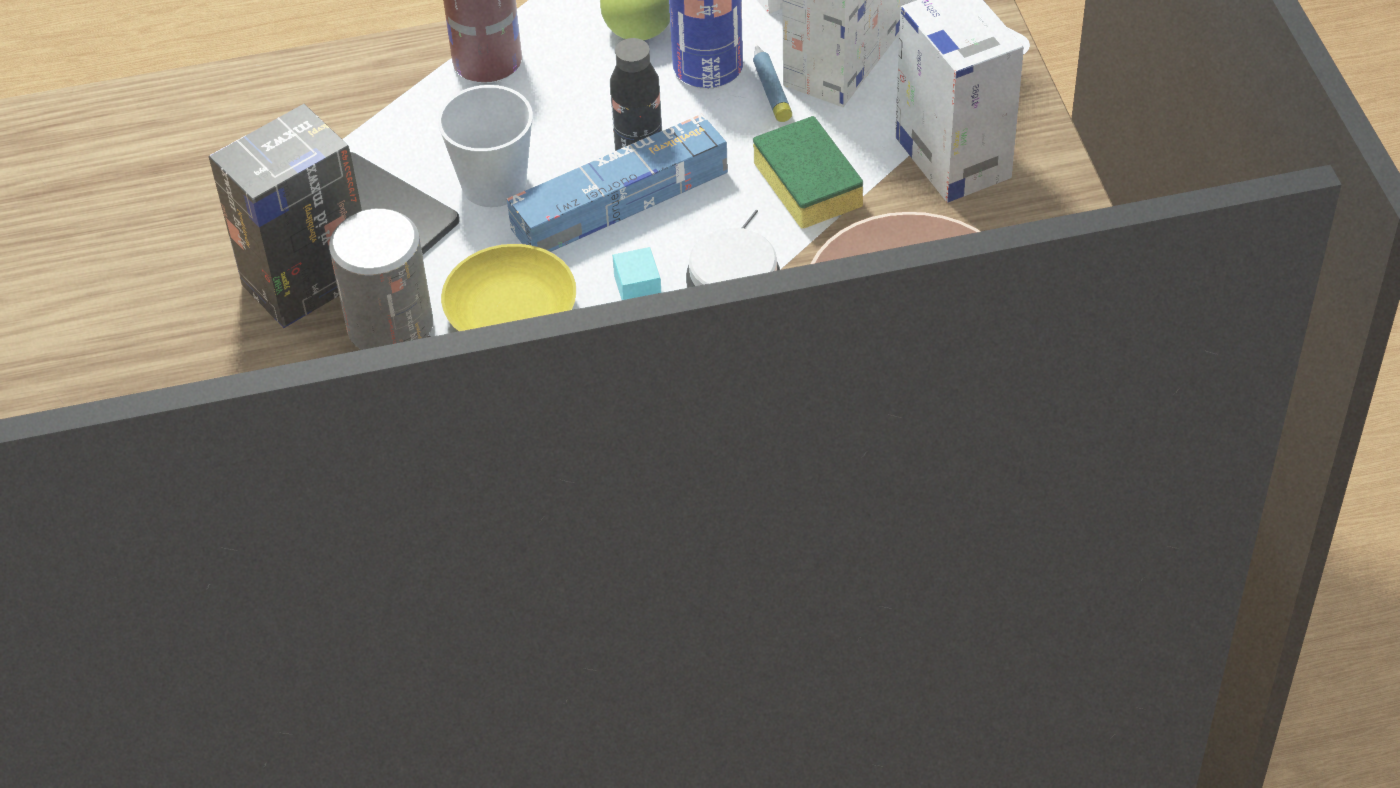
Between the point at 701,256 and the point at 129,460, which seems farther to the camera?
the point at 701,256

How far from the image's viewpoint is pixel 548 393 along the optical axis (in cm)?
165.0

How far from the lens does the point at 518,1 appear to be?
364.9 centimetres

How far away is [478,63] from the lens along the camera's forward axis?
88.90 inches

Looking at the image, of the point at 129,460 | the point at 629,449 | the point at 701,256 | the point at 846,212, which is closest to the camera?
the point at 129,460

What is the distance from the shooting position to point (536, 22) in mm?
2335

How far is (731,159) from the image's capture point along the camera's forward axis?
2.208m

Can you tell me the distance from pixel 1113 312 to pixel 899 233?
393mm

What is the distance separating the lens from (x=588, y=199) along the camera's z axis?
2.125 meters

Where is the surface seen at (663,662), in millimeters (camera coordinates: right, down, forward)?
(-29, 212, 1927)

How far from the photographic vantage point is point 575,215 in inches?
83.65

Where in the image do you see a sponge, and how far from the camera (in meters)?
[808,172], 2.148 meters

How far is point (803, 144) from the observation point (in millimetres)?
2171

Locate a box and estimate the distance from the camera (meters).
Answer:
[958, 94], 2.065 meters

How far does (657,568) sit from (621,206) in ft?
1.433

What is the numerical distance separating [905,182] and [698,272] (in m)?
0.291

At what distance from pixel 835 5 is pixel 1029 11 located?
1505 millimetres

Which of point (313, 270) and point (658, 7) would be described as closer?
point (313, 270)

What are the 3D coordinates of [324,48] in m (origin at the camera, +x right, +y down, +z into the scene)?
(-0.357, -0.328, 2.321)
